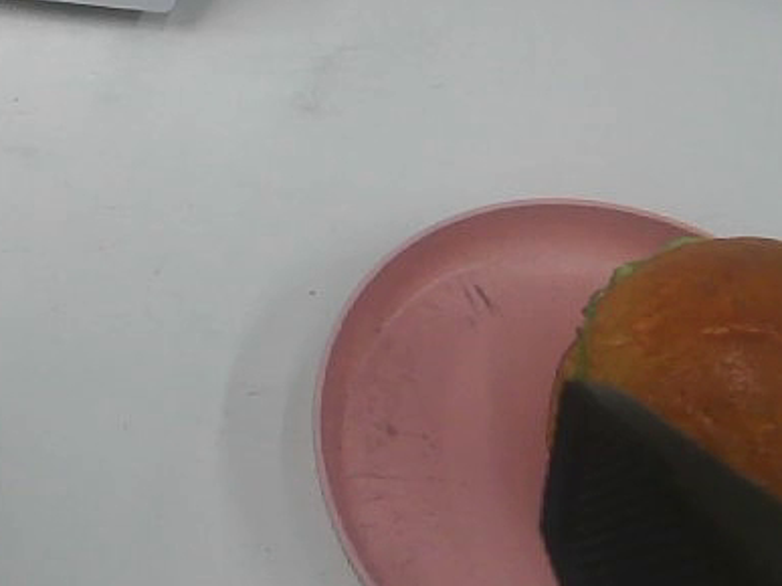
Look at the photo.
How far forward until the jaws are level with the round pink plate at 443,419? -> 0.227 metres
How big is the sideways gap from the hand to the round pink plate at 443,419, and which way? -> 0.074 metres right
